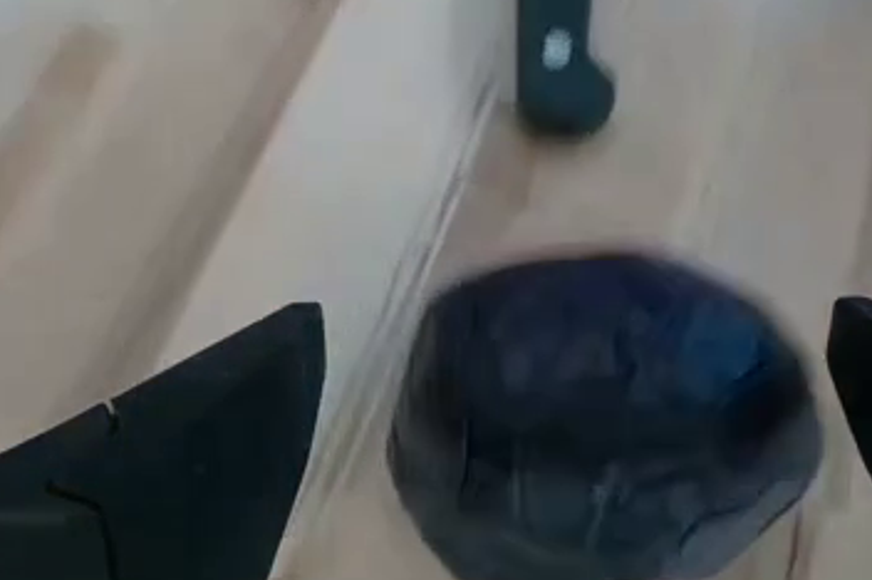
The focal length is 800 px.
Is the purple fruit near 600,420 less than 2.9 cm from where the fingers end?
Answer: Yep
